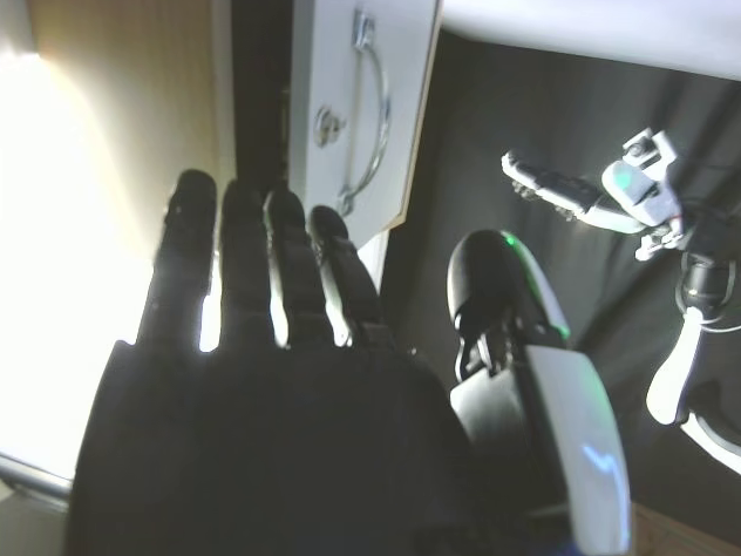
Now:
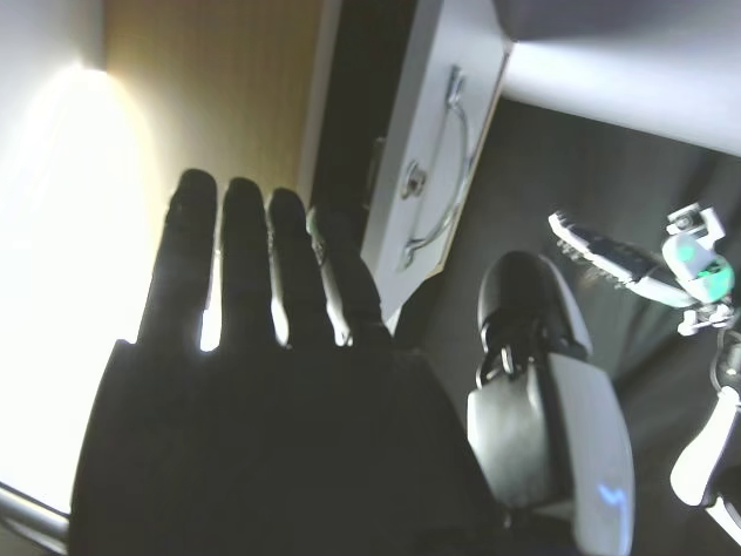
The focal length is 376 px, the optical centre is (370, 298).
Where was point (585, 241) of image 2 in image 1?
[532, 176]
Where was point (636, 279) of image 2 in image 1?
[585, 210]
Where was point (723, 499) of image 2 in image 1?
[695, 414]
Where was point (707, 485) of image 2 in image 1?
[679, 402]
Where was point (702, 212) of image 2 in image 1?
[654, 138]
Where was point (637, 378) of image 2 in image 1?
[620, 313]
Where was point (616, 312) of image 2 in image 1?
[593, 249]
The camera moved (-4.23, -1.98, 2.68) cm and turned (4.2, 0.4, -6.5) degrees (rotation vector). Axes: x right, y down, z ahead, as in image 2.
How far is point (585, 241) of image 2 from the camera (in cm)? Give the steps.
Same point in image 1: (532, 176)
Lens distortion: small
Corrected for the turn = (532, 176) rotated by (-4.2, -0.4, 6.5) degrees = (537, 224)
Disparity in x = 537 − 585 = -48 px
Pixels from centre = 537 − 370 = 167 px
Depth = (focal length × move right − pixels from centre × move ahead) ÷ disparity = (376 × (-4.23) − 167 × 2.68) ÷ (-48) = (-1590.48 − 447.56) ÷ (-48) = -2038.04 ÷ (-48) = 42.5 cm
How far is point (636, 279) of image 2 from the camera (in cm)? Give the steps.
Same point in image 1: (585, 210)
Lens distortion: too large to triangulate
Estimated depth ≈ 40.9 cm
